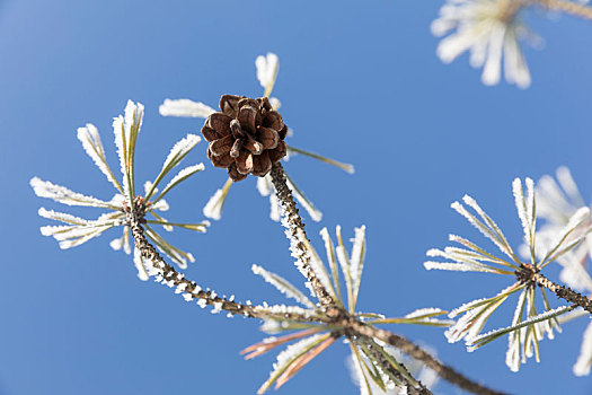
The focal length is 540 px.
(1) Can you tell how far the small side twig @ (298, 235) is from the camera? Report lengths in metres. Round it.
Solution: 0.23 metres
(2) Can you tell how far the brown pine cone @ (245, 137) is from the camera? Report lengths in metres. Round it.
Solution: 0.27 metres
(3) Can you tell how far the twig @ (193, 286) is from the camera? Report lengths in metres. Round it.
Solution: 0.22 metres
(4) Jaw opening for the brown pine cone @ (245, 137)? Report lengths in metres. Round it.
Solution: 0.04 metres
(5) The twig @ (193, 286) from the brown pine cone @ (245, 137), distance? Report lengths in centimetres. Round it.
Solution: 9 centimetres
